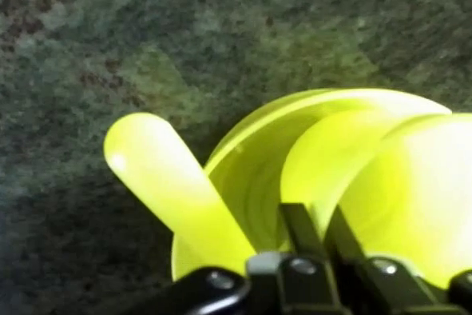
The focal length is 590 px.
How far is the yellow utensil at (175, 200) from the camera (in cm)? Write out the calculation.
Real size ≈ 2.0 cm
Edges: (157, 216), (206, 176)
Apparent size = √((206 − 157)² + (216 − 176)²) = 63 px
Distance = focal length × real size ÷ apparent size = 590 × 2.0 ÷ 63 = 18.7 cm
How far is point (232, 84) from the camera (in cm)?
22.4
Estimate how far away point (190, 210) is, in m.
0.18
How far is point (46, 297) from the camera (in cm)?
25.6
